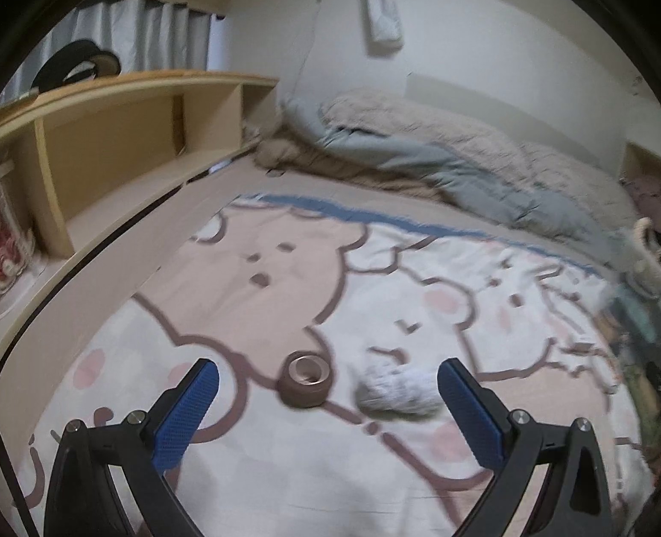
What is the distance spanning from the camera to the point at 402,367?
0.662 ft

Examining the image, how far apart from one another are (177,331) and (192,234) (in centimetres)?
17.9

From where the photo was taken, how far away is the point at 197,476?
0.123 metres

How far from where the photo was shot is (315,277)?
1.120 feet

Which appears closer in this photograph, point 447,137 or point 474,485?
point 474,485

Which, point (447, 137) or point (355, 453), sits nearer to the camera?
point (355, 453)

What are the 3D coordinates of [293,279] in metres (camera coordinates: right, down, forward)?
(-0.046, 0.014, 0.329)

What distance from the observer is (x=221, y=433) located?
0.159 m

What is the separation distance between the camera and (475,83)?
31.29 inches

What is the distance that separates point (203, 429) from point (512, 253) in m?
0.506

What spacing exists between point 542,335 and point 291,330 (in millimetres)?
338

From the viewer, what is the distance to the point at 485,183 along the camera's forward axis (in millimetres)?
619

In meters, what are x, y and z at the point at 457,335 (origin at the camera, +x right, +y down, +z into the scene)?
(0.152, 0.077, 0.279)

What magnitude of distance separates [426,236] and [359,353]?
9.74 inches

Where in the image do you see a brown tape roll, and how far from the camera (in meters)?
(306, 383), 0.192 meters

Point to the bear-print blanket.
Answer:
(285,484)

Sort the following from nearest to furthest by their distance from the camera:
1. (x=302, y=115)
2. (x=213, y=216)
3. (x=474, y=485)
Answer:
(x=474, y=485), (x=213, y=216), (x=302, y=115)

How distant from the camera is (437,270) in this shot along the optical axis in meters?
0.377

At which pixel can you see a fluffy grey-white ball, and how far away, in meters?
(394,392), 0.186 meters

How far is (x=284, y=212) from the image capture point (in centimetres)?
43.3
